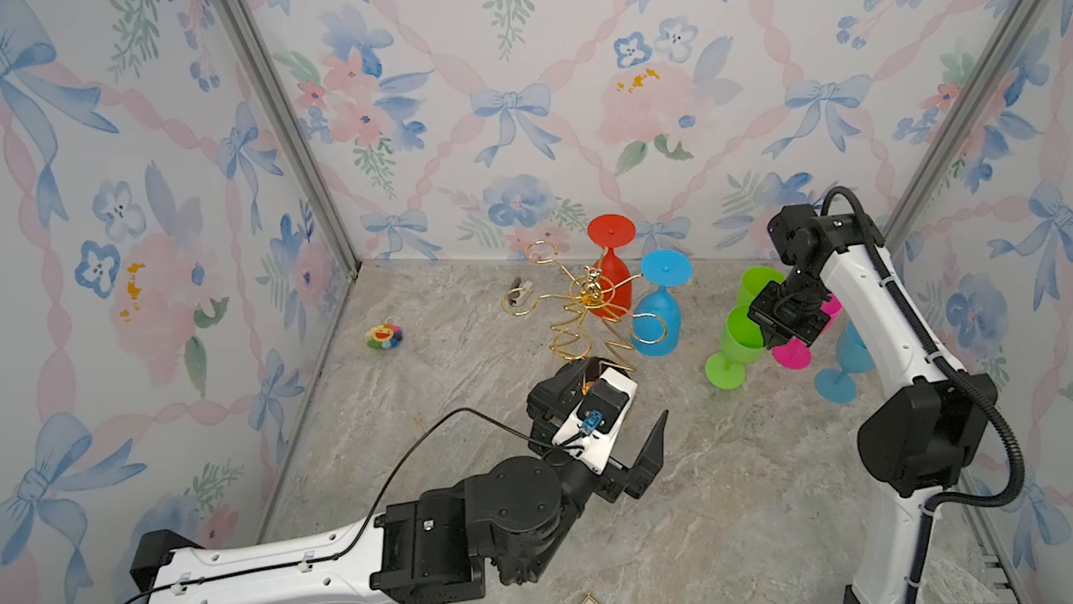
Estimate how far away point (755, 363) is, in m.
1.061
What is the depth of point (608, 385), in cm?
45.0
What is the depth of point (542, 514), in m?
0.383
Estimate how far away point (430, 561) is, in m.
0.427
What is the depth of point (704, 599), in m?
0.808
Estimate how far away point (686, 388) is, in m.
1.031
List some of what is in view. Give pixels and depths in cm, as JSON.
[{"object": "red wine glass", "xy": [609, 232], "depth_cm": 85.4}, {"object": "colourful small toy", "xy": [384, 337], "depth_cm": 108.6}]
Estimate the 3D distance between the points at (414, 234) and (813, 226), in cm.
85.9
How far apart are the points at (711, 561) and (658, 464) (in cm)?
43.4
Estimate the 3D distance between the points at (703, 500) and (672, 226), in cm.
58.3
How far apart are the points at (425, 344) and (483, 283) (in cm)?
19.1
